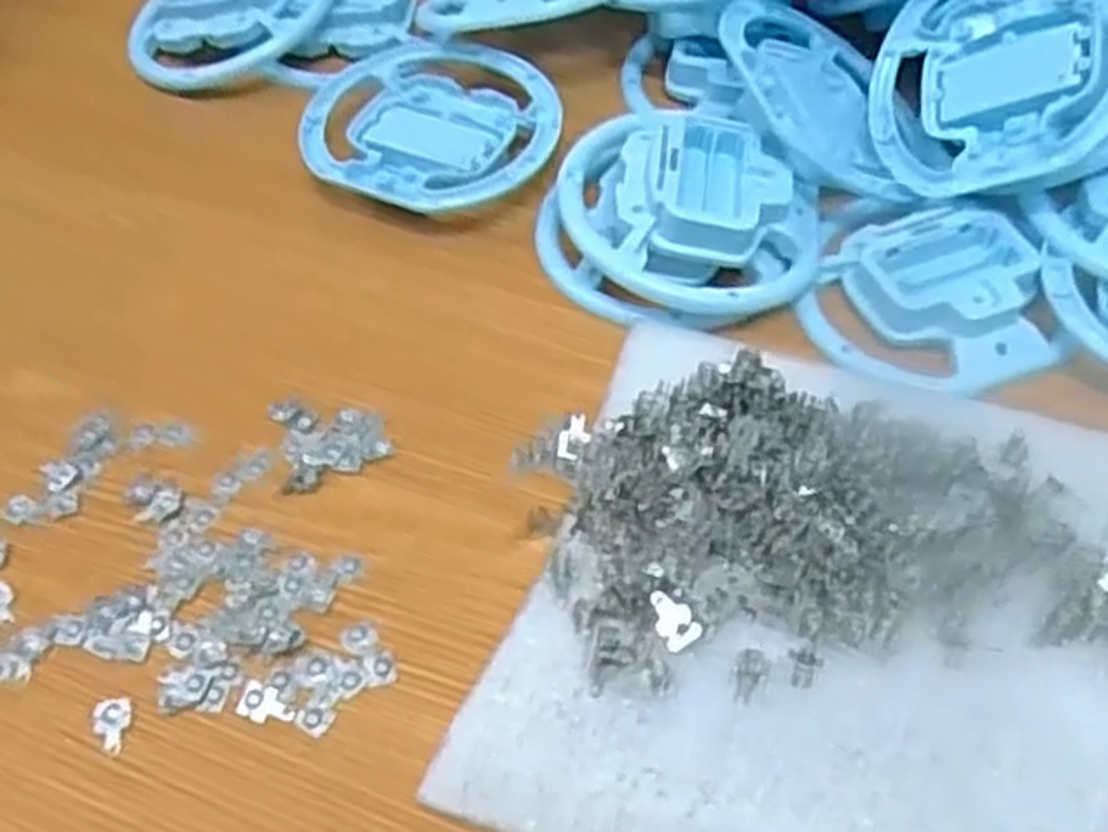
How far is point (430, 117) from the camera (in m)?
0.47
